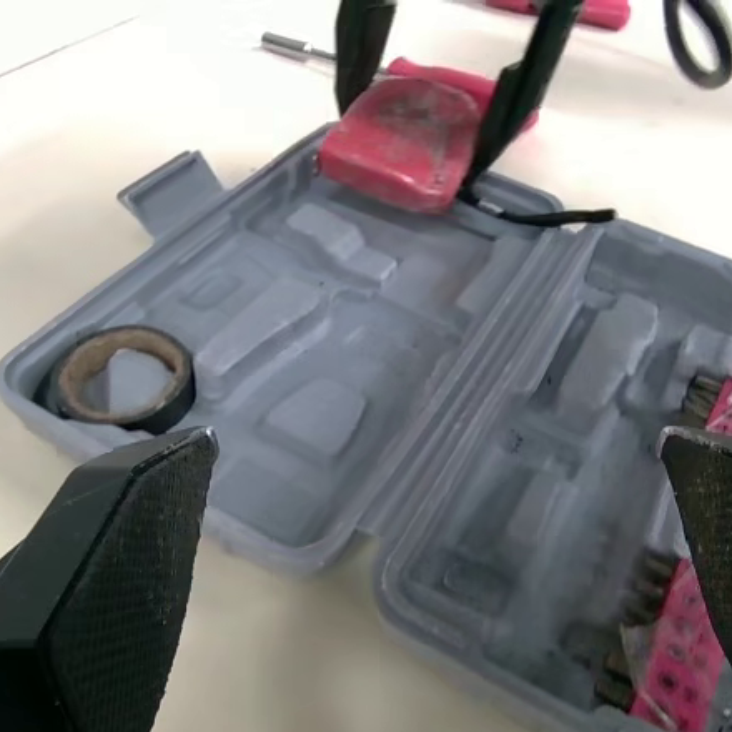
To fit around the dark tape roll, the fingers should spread 1.8 inches.
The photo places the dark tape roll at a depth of 8.3 inches.
